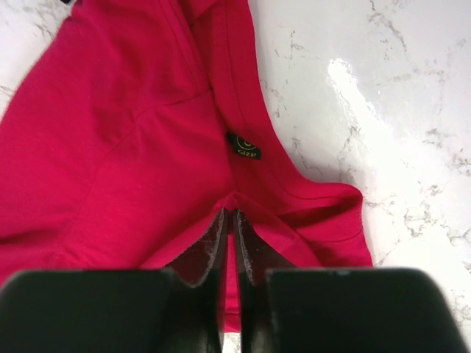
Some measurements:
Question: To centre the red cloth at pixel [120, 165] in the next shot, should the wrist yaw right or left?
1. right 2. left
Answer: 2

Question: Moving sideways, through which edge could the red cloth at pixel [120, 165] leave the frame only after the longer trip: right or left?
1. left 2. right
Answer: 2

